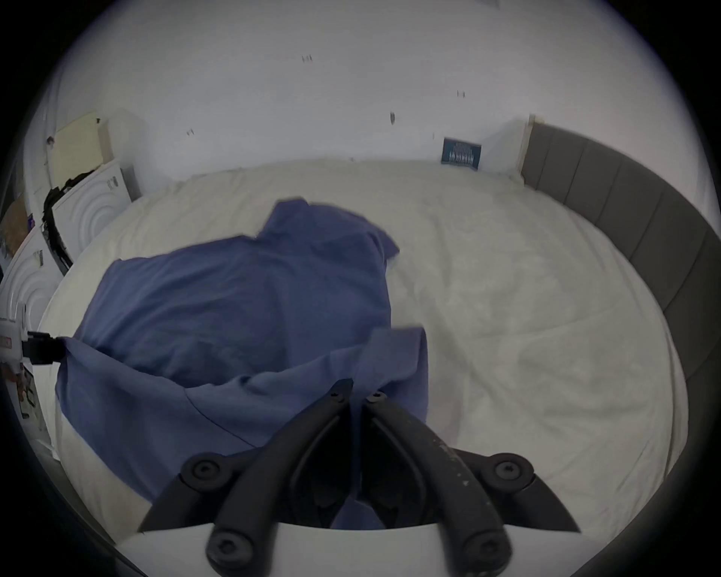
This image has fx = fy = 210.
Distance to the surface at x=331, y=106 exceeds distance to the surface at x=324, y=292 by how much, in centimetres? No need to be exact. Around 43 centimetres deeper.
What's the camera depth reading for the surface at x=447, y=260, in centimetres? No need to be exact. I'd say 26 centimetres.
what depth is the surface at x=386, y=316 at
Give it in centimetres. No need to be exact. Around 18 centimetres.
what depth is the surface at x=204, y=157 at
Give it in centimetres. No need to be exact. Approximately 74 centimetres.
